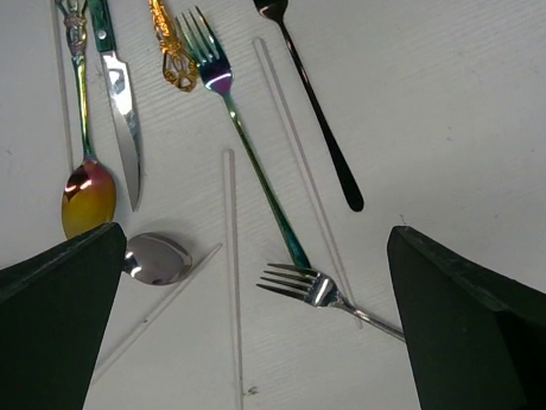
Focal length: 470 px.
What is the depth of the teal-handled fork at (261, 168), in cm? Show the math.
True span ≈ 20.9 cm
Opposite edges: (188, 12), (307, 267)
Span in the image = √((307 − 188)² + (267 − 12)²) = 281 px
Distance from the camera = focal length × true span ÷ span in the image = 470 × 20.9 ÷ 281 = 35.0 cm
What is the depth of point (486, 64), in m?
0.330
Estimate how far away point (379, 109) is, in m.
0.339
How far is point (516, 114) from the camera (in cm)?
33.3
